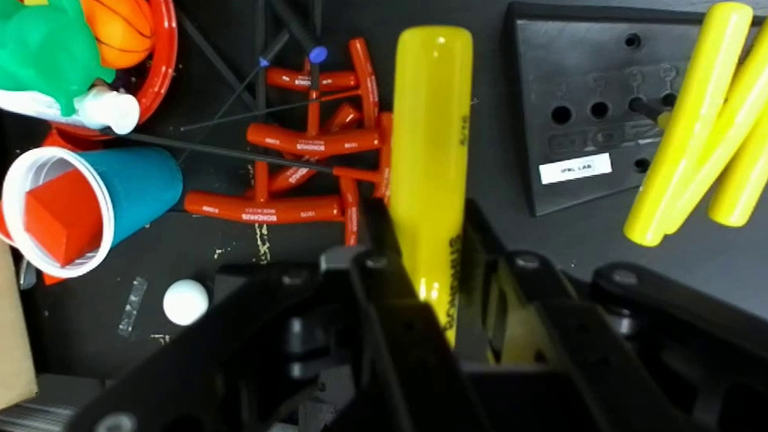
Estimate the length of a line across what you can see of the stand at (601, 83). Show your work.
Physical size ≈ 11.9 cm
Endpoints: (595, 198), (605, 8)
Size in the image = √((605 − 595)² + (198 − 8)²) = 190 px
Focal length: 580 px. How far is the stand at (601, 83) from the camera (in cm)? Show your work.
Depth = focal length × physical size ÷ size in the image = 580 × 11.9 ÷ 190 = 36.3 cm
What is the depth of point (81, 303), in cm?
59.3
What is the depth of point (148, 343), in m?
0.57
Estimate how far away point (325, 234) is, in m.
0.48
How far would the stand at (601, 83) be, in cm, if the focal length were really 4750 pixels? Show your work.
Depth = focal length × physical size ÷ size in the image = 4750 × 11.9 ÷ 190 = 297.5 cm
